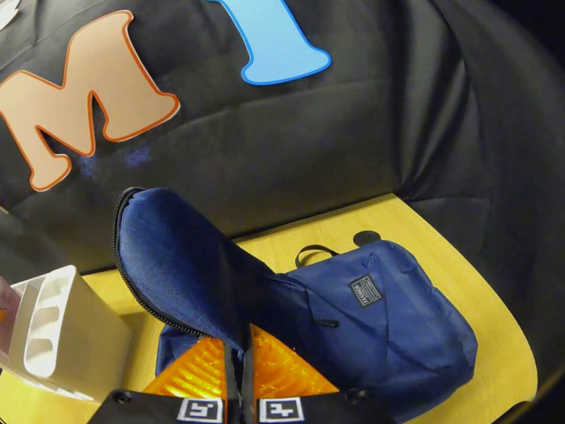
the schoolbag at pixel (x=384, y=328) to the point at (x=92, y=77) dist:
61.1 cm.
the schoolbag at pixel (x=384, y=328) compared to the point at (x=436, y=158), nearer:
The schoolbag at pixel (x=384, y=328).
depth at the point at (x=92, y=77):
26.5 cm.
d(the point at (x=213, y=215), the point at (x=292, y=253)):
17.1 cm.
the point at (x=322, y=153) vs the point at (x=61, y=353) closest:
The point at (x=61, y=353).
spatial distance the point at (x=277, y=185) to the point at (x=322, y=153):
10.7 cm.
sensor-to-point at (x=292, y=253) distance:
45.7 cm.
